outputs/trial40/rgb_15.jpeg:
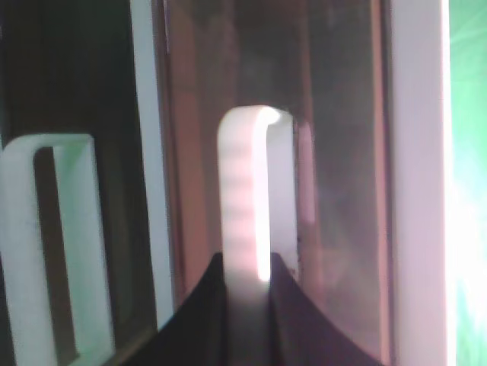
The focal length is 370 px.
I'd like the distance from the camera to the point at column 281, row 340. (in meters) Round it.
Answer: 0.08
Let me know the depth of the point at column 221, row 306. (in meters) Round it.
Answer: 0.09
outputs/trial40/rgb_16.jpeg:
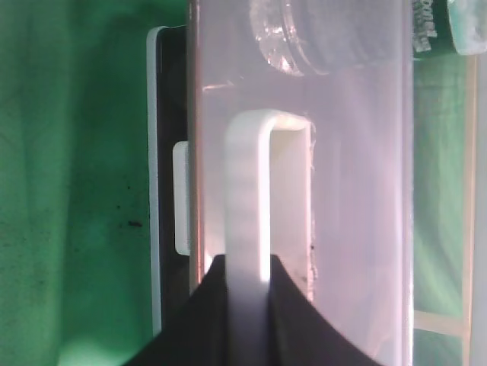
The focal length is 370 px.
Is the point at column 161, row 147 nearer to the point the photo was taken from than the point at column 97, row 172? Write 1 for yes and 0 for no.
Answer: 0
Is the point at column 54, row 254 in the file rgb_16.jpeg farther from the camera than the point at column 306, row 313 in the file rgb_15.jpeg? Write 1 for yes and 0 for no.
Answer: 1
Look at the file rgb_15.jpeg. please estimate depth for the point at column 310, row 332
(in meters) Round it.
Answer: 0.08
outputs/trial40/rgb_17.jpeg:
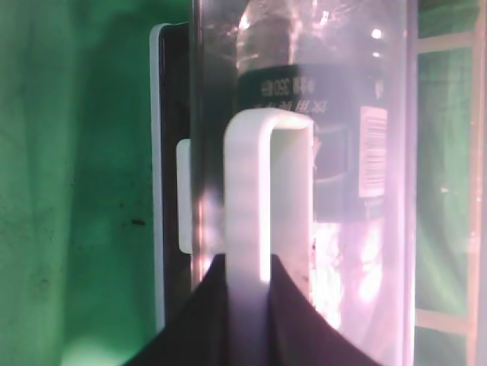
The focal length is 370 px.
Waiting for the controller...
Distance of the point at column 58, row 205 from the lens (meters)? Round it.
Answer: 0.26
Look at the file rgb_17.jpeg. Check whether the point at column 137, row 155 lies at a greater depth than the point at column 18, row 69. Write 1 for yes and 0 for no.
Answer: 1
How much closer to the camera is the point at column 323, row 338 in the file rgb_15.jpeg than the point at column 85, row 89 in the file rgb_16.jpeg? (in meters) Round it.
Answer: 0.21
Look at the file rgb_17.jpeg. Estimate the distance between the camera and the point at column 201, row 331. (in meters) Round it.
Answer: 0.07
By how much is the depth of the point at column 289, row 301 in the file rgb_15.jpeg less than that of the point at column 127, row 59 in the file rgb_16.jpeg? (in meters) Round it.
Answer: 0.24
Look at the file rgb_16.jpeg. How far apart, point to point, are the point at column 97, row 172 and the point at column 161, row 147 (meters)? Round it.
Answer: 0.08
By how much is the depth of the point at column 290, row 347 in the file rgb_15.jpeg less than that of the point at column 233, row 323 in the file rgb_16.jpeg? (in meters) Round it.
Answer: 0.02
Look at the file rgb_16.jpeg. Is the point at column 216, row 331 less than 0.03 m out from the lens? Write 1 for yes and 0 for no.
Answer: 0
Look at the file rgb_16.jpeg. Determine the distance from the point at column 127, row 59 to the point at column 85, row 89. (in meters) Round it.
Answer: 0.06
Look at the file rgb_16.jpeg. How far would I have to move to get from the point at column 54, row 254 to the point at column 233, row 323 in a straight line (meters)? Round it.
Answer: 0.21
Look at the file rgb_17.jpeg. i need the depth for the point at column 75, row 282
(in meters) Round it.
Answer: 0.27
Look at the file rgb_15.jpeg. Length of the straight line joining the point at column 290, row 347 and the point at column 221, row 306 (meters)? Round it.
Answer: 0.02
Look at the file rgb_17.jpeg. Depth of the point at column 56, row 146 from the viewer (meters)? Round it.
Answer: 0.26
